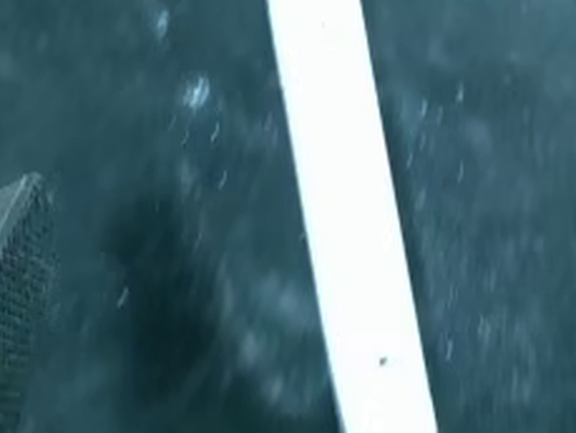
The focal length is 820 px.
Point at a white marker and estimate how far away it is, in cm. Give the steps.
Pixel: (315, 11)
Edges: (306, 223), (395, 207)
Span in pixels = √((395 - 306)² + (223 - 207)²) = 90 px
Real span ≈ 1.7 cm
Depth = focal length × real span / span in pixels = 820 × 1.7 / 90 = 15.5 cm
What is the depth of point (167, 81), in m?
0.158
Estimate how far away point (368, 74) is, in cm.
15.6
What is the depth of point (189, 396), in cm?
15.1
